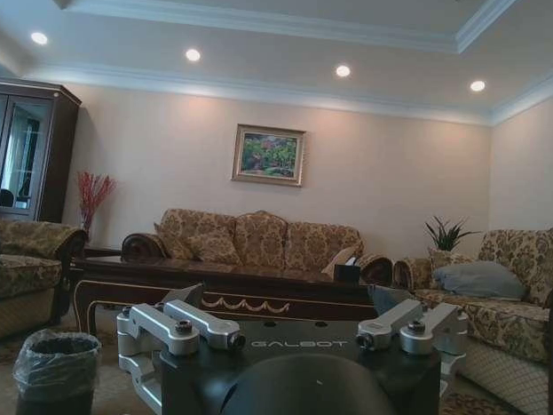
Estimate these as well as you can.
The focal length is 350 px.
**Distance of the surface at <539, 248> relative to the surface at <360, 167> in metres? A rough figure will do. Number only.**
2.0

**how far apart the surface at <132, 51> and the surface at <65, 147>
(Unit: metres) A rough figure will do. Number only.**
1.2

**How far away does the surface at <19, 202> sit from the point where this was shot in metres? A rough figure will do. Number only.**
3.4

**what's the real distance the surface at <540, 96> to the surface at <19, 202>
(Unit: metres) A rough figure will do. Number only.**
5.2

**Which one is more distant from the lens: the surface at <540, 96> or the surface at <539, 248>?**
surface at <540, 96>

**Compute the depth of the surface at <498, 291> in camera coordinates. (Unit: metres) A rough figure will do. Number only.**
2.1

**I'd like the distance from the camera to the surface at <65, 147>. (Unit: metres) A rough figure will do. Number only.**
3.6

